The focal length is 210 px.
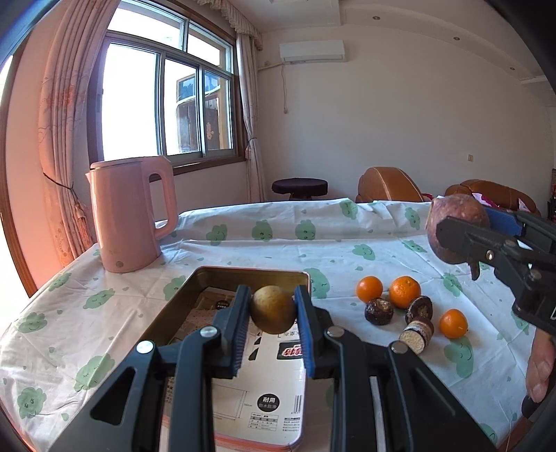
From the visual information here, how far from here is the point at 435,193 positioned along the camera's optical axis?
2.04 m

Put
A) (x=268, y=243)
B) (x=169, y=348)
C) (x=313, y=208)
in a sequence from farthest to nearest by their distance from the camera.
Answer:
(x=313, y=208) > (x=268, y=243) > (x=169, y=348)

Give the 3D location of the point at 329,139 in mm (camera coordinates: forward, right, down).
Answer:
(2244, 672, -1158)

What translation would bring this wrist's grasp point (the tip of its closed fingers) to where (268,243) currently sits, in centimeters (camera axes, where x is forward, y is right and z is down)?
(29.4, -0.7, -2.4)

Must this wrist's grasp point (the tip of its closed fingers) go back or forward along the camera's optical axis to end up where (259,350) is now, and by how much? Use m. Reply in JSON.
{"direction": "forward", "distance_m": 0.066}

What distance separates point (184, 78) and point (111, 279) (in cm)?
181.6

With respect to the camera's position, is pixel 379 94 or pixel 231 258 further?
pixel 379 94

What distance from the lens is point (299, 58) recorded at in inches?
72.93

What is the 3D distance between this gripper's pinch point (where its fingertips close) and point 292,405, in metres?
0.11

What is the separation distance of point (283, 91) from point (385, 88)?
1.26 metres

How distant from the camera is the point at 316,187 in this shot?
2.03m

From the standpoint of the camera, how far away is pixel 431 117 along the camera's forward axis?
1706 mm

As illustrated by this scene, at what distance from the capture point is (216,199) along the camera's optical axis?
1864mm

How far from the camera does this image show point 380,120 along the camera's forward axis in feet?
6.44

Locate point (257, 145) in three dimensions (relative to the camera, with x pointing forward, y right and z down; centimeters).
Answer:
(225.6, -16.3, -104.6)

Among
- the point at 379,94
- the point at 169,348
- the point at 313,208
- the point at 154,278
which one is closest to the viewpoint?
the point at 169,348

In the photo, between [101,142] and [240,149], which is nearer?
[101,142]

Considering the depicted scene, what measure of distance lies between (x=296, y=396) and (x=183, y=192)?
1530 mm

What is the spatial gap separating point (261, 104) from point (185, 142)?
4.247 feet

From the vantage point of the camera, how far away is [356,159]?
2241mm

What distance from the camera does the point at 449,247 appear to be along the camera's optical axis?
0.09m

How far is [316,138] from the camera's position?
228.4 centimetres

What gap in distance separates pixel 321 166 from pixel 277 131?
67.9 centimetres

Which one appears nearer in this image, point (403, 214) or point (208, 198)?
point (403, 214)

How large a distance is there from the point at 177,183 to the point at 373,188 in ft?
4.87

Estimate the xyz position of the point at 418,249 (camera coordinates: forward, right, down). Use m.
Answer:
(0.370, 0.309, 0.023)

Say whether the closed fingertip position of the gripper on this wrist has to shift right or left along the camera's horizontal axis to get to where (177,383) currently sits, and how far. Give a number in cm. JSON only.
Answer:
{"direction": "left", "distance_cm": 2.9}
